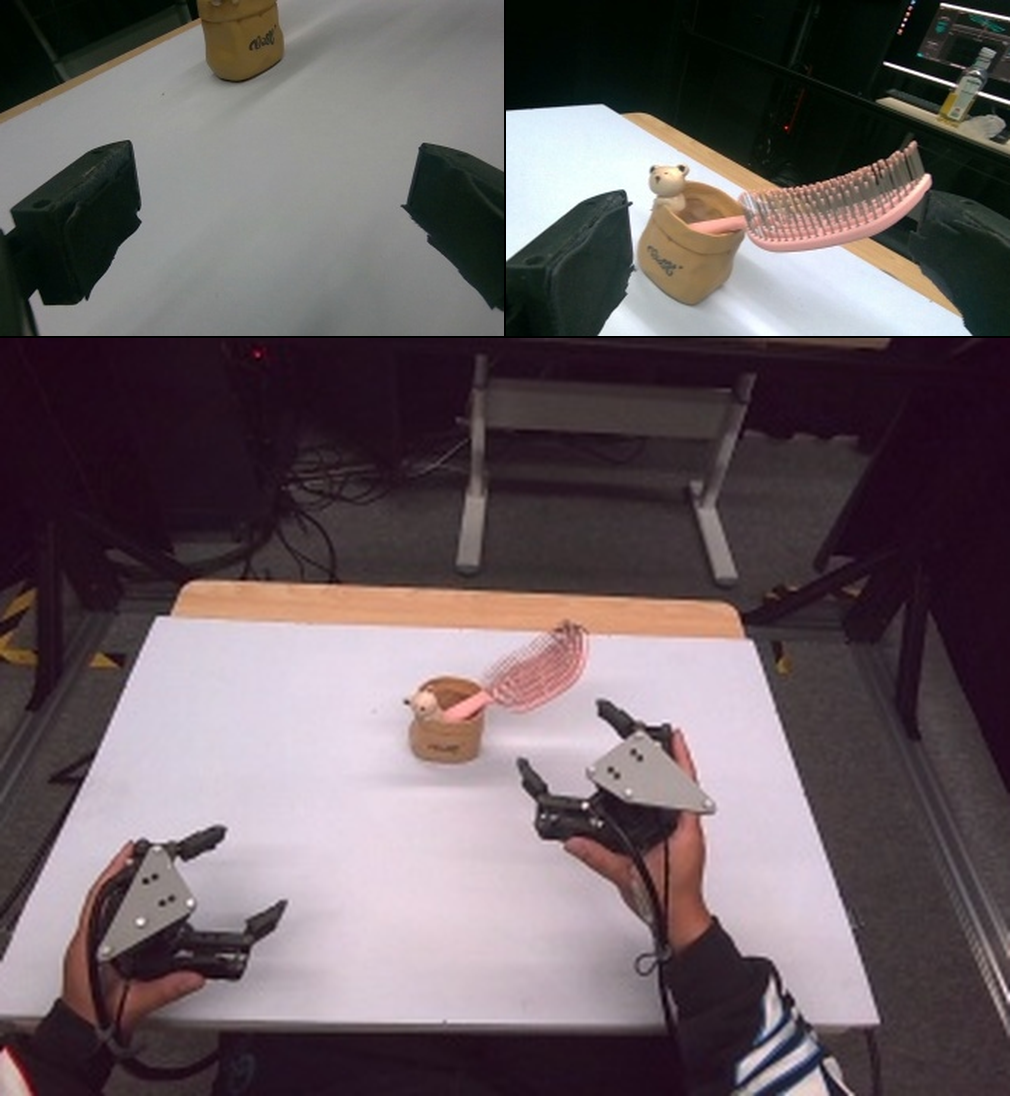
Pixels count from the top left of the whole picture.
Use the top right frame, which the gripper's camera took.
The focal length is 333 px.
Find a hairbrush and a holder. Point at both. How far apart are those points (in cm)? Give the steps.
Hairbrush: at (838, 210), depth ≈ 19.7 cm
Holder: at (689, 244), depth ≈ 24.4 cm
Gap across the image ≈ 10.0 cm
Depth gap = 24.4 − 19.7 = 4.7 cm
Straight-line distance = √(gap across the image² + depth gap²) = √(10.0² + 4.7²) = 11.0 cm
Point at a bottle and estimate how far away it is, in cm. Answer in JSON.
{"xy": [966, 92], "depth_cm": 105.9}
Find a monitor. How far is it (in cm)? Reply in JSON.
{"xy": [986, 35], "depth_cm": 124.3}
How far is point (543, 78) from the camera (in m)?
1.155
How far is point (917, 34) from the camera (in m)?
1.355
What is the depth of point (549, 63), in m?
1.146
